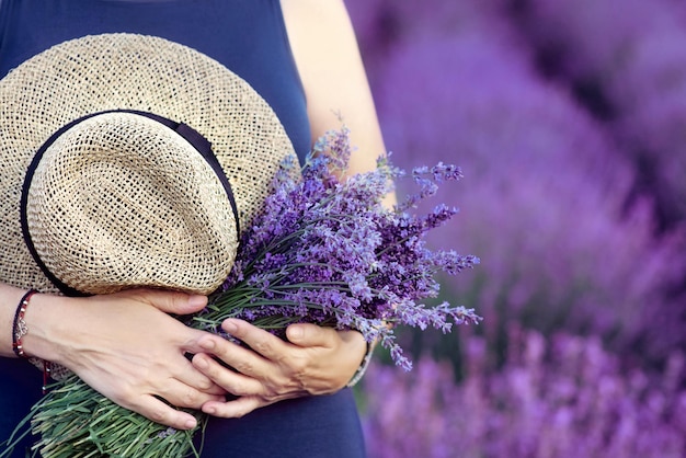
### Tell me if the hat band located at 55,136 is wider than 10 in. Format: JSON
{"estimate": false}

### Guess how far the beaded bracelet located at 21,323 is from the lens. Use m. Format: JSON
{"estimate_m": 1.088}

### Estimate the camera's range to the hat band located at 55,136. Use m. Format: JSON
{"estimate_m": 1.045}

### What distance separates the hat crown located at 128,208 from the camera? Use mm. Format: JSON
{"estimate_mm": 1041}

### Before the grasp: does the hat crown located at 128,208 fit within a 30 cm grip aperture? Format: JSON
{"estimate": true}

